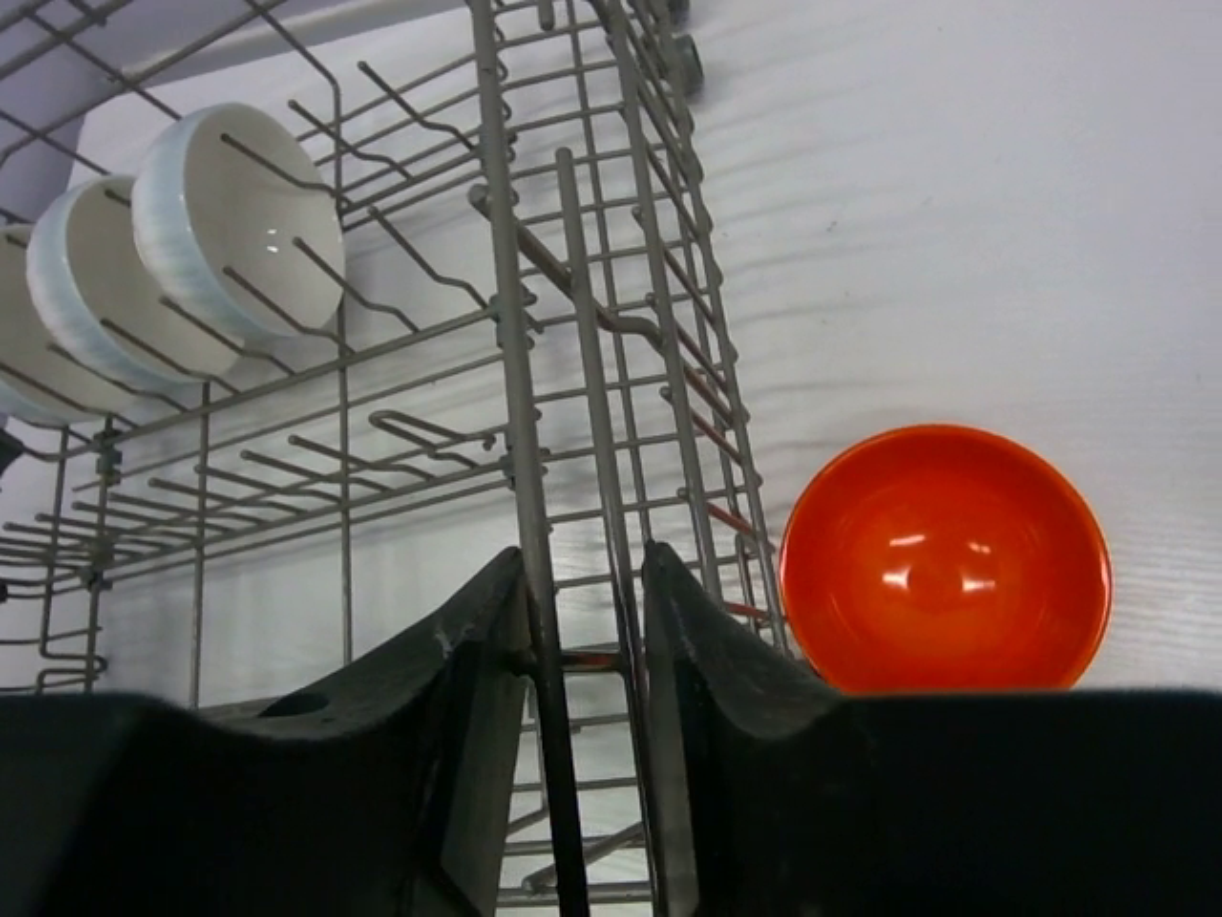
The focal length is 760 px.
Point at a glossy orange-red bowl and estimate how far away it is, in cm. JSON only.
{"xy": [944, 558], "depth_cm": 30.1}
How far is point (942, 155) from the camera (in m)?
0.355
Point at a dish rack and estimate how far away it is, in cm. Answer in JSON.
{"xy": [346, 478], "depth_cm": 42.1}
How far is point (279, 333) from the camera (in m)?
0.374
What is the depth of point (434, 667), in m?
0.087
